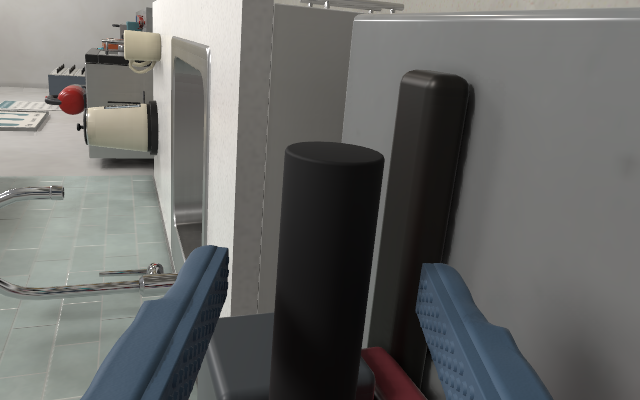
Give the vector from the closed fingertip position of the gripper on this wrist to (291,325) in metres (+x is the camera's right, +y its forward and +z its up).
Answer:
(-0.010, -0.005, -0.014)

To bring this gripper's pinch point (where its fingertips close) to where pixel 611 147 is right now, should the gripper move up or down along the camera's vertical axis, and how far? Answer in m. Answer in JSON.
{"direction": "up", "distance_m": 0.044}

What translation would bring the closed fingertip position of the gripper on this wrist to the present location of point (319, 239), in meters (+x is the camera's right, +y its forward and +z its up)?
(-0.001, -0.016, 0.014)

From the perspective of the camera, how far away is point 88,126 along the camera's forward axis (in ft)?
5.30

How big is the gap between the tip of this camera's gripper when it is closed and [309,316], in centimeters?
1.4

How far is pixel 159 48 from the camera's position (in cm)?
145.9

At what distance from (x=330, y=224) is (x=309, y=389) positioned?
0.182 feet

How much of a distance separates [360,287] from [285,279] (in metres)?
0.02

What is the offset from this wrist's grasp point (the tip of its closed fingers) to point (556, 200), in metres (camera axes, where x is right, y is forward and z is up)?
(0.097, 0.051, 0.025)

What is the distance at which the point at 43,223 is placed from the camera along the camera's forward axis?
1.44 m

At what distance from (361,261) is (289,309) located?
2.7 centimetres

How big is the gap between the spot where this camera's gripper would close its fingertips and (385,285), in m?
0.15

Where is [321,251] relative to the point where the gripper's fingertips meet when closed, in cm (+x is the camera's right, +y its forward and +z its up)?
(-0.1, -1.5, 1.0)

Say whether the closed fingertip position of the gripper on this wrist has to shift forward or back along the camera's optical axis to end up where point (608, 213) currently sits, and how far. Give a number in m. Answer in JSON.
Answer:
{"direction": "forward", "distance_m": 0.028}

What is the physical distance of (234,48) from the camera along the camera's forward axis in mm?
528

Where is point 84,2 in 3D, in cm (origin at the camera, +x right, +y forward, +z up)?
(-178.8, 399.2, 149.9)

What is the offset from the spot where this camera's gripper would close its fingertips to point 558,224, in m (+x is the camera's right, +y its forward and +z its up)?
(0.097, 0.050, 0.015)

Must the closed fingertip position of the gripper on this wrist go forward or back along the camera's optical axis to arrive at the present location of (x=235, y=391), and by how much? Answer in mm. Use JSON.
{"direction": "forward", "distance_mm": 74}

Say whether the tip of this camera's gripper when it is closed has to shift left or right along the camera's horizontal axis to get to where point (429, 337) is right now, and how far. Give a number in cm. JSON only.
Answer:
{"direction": "right", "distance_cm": 2.9}

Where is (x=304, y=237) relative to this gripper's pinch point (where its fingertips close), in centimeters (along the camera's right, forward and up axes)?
(-0.6, -1.5, 1.4)
